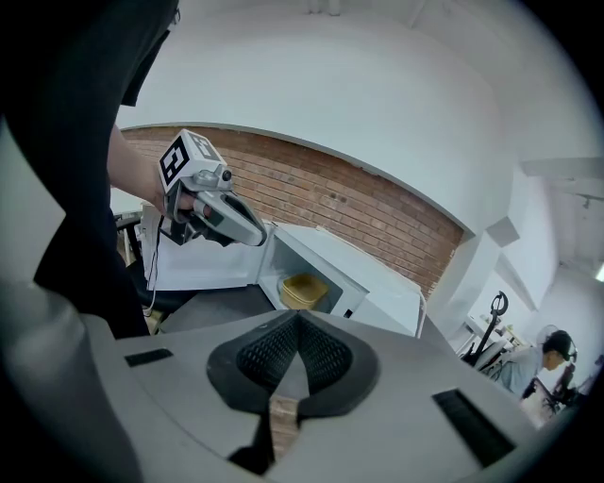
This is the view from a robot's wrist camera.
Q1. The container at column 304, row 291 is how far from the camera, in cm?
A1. 47.7 cm.

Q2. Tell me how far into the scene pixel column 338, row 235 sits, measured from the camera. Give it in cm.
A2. 93.1 cm.

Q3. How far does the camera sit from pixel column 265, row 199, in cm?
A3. 93.0 cm.

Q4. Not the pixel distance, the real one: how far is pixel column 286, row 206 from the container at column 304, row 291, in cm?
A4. 61.2 cm.

